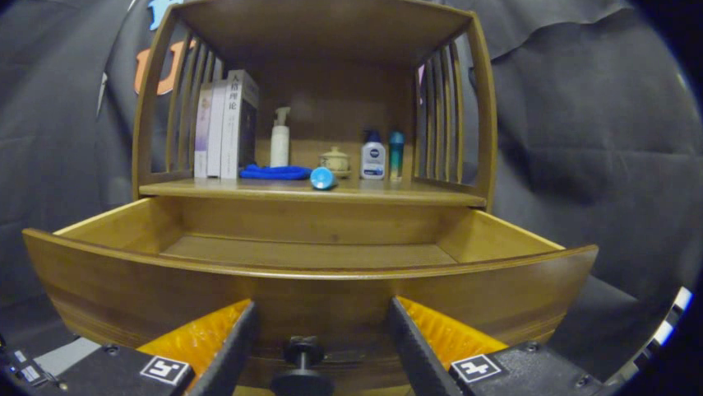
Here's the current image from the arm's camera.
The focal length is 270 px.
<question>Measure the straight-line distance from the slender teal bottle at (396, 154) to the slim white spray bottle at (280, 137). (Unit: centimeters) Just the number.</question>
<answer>30.0</answer>
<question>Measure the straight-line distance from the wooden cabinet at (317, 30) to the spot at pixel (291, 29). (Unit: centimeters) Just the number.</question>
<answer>5.6</answer>
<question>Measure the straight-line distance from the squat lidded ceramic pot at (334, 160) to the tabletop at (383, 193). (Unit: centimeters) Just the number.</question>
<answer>26.4</answer>
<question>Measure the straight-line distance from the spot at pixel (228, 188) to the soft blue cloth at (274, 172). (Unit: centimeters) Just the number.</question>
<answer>19.4</answer>
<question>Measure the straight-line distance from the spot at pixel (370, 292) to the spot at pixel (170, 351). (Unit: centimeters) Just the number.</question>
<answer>11.0</answer>
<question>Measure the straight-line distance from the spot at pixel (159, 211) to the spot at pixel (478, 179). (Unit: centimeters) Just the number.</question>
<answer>50.8</answer>
